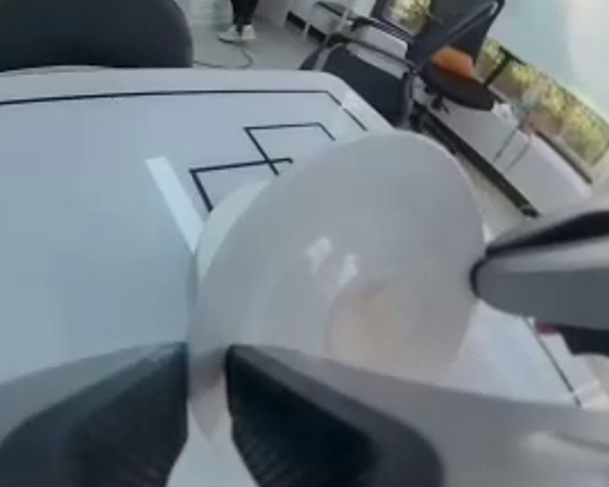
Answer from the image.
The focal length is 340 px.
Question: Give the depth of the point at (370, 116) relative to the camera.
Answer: 40.5 cm.

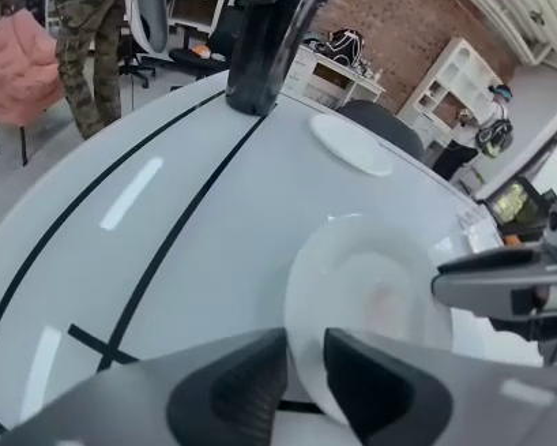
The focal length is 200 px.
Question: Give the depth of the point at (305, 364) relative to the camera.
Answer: 9.8 cm.

